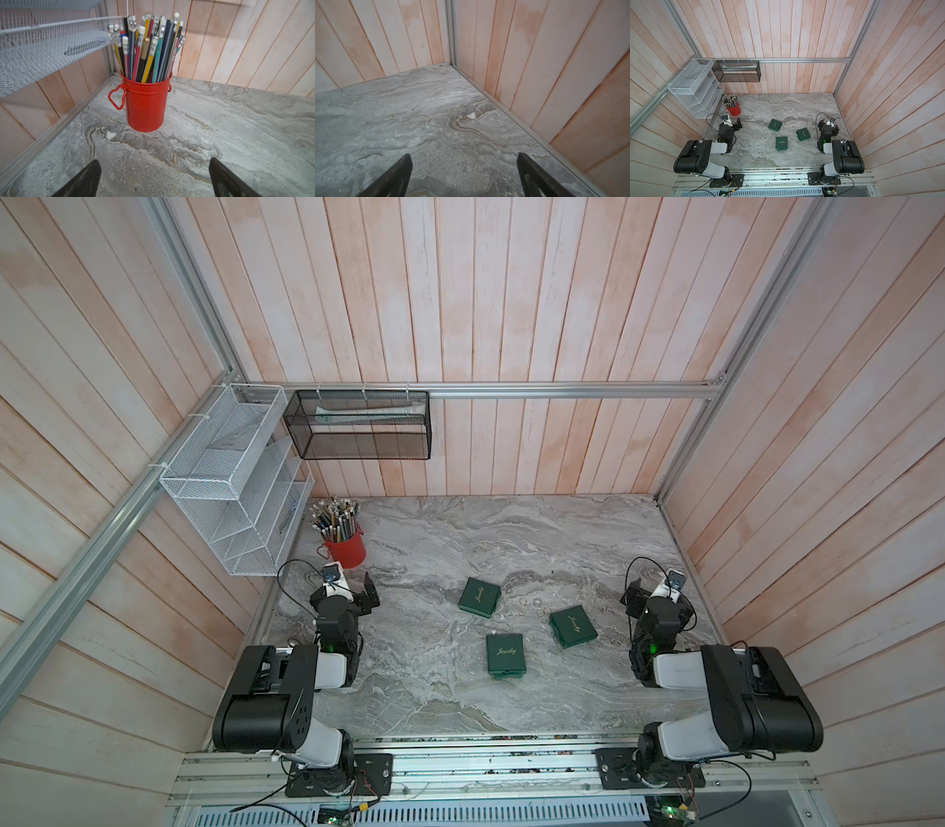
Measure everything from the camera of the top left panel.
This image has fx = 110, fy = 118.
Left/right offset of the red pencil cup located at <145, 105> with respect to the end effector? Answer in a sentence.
With respect to the gripper tips, the lateral displacement of the red pencil cup located at <145, 105> is 0.7 inches to the left.
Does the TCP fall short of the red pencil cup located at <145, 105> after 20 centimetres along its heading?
No.
